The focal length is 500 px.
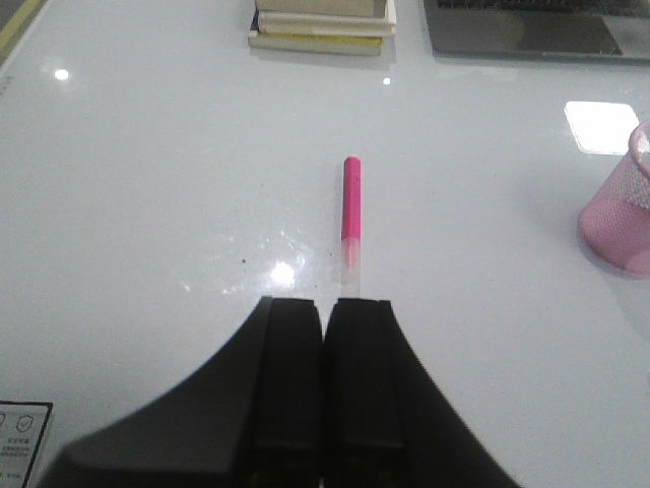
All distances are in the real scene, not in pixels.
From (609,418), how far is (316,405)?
33.3cm

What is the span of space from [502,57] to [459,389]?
398 millimetres

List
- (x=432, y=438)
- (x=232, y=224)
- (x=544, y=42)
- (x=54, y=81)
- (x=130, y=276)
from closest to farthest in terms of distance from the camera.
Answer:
1. (x=432, y=438)
2. (x=130, y=276)
3. (x=232, y=224)
4. (x=54, y=81)
5. (x=544, y=42)

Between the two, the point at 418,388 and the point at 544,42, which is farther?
the point at 544,42

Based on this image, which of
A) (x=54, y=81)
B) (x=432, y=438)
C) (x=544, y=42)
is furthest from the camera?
(x=544, y=42)

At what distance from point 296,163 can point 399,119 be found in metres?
0.12

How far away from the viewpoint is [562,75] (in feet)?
1.83

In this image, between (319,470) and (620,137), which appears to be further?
(620,137)

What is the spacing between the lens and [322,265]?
396 millimetres

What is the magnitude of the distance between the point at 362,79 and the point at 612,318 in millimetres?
334

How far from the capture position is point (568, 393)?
343 mm

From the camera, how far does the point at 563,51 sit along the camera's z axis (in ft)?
1.88

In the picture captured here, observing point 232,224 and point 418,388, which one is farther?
point 232,224

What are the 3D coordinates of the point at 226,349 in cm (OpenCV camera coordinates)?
(-1.8, 2.4, 9.3)

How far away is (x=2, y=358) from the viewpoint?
1.119 ft

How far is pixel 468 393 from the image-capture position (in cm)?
34.0

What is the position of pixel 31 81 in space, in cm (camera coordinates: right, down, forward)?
(-30.8, -14.6, 52.7)

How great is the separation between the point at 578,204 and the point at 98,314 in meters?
0.41

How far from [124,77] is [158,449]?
542 millimetres

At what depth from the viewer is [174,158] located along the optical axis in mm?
465

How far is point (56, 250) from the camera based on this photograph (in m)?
0.40

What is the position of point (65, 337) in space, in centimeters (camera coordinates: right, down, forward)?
(-18.2, 8.1, 35.2)

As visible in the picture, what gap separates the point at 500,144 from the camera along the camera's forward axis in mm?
489
